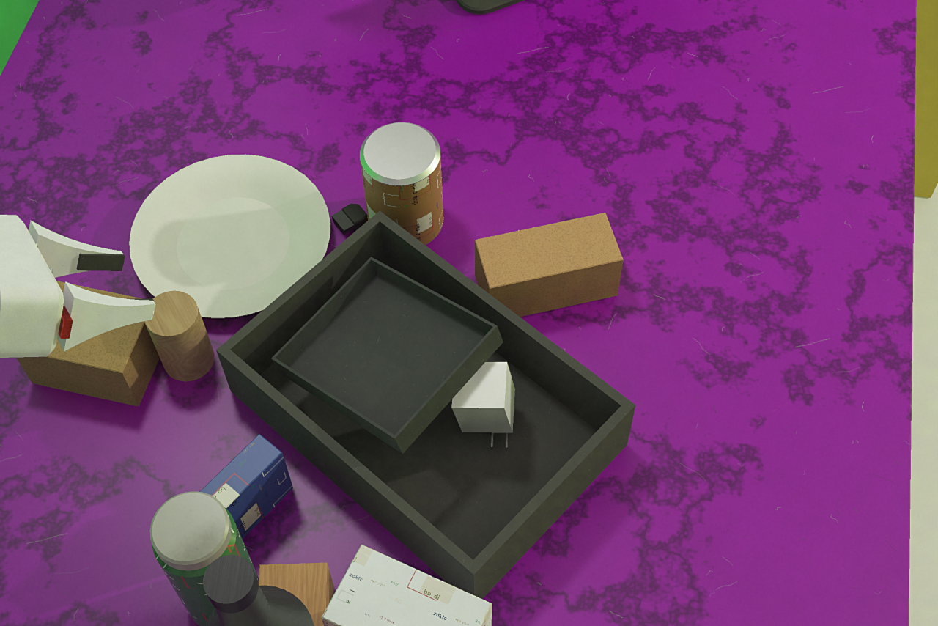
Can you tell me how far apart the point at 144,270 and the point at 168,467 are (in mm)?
201

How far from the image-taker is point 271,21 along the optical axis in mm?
1407

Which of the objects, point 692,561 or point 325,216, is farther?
point 325,216

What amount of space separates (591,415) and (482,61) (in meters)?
0.45

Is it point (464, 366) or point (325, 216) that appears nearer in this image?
point (464, 366)

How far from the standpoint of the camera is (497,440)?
112.9cm

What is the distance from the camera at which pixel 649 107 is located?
133.5 cm

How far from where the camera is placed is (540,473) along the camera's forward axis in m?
1.11

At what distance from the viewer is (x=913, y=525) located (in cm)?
205.3

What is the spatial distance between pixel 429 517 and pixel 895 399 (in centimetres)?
43.2

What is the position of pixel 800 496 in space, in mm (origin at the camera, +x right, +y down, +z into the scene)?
(286, 158, 1101)

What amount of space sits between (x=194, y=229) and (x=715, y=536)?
0.58 m

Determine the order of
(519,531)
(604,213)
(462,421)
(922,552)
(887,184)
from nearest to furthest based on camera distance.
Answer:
(519,531)
(462,421)
(604,213)
(887,184)
(922,552)

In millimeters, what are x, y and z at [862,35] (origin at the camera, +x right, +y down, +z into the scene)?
(427, -301, 1386)

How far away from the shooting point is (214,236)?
124.9 centimetres

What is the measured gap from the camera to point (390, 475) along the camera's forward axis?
111.3 centimetres

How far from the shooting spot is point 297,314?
45.41 inches
